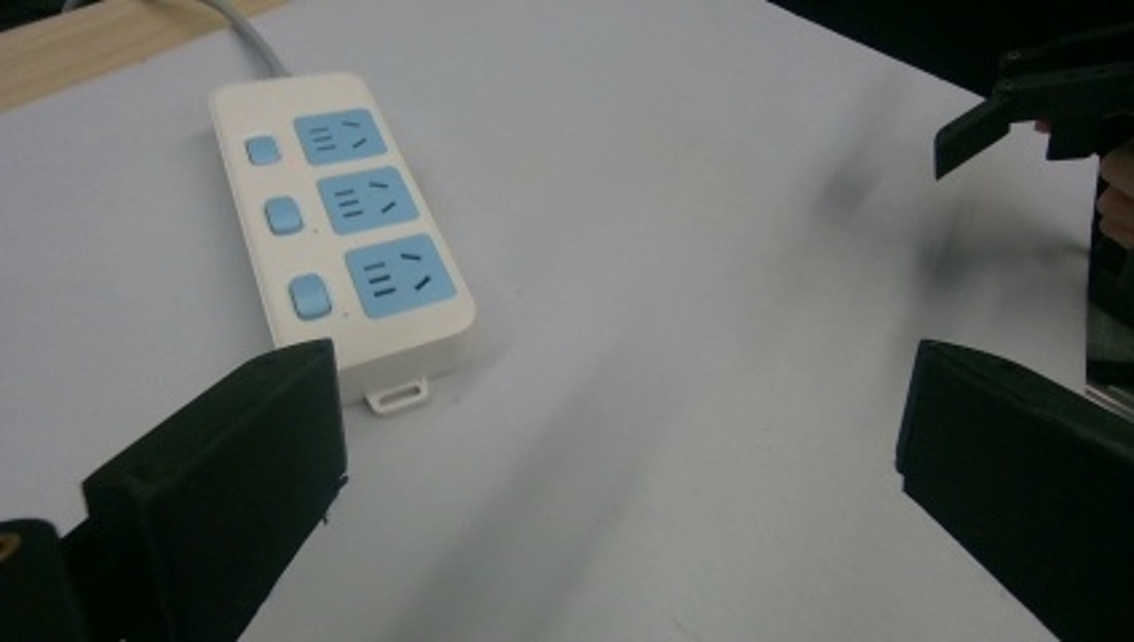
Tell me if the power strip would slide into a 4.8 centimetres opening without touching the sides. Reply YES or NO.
NO
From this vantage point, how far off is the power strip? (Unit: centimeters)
21.5
